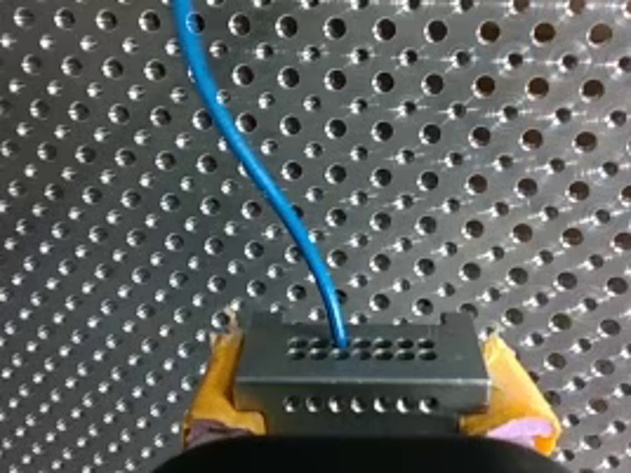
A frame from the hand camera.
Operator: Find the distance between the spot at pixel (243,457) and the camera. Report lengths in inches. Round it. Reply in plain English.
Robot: Estimated at 3 in.
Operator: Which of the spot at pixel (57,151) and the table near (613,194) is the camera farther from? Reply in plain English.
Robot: Probably the spot at pixel (57,151).
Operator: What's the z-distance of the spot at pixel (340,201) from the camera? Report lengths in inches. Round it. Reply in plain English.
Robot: 12 in.
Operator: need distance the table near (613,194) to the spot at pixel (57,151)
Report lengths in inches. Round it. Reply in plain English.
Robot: Roughly 10 in.
